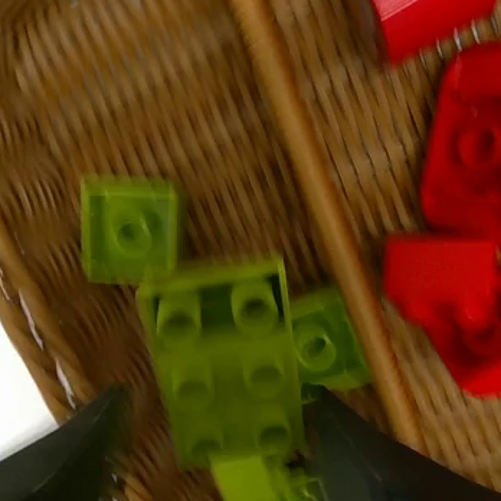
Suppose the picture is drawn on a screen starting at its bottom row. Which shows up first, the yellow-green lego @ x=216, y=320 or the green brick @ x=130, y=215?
the yellow-green lego
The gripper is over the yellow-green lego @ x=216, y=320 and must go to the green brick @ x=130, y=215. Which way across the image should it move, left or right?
left
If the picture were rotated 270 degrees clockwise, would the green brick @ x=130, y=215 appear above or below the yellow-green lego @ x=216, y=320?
below
